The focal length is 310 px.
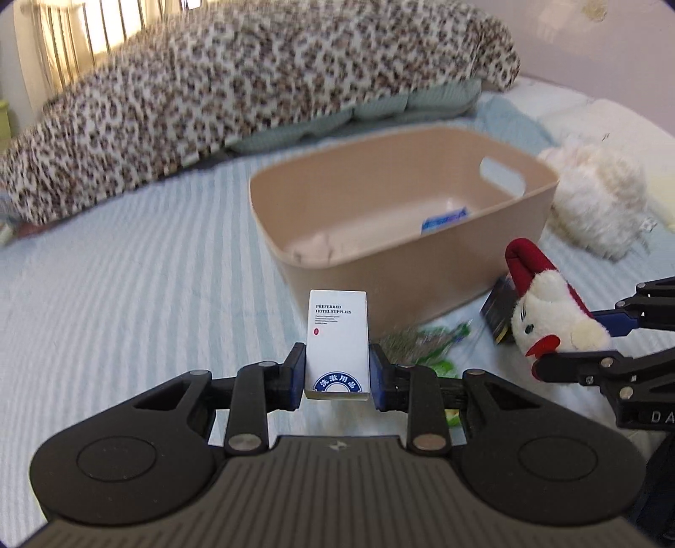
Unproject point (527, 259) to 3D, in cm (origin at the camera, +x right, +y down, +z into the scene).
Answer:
(12.8, -1.0, 18.7)

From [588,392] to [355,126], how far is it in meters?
0.73

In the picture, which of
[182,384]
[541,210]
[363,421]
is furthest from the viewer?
[541,210]

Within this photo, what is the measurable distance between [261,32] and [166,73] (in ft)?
0.70

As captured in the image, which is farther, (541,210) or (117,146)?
(117,146)

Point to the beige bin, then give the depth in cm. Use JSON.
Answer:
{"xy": [422, 274], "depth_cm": 22.8}

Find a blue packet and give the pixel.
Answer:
(445, 219)

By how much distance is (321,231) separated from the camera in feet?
1.31

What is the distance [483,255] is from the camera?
0.25 meters

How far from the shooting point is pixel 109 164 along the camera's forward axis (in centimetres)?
52.2

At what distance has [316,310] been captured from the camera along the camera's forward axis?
16.0 centimetres

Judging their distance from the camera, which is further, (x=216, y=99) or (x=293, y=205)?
(x=216, y=99)

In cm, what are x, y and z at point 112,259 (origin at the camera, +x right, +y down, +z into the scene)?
(-35.8, -2.4, 40.5)

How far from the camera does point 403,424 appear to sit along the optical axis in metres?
0.22

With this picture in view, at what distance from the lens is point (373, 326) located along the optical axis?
0.25 meters

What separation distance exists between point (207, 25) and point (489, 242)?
70.8 centimetres

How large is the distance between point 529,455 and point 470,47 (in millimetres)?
849

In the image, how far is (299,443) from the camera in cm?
6.0

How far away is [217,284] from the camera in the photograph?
0.35 m
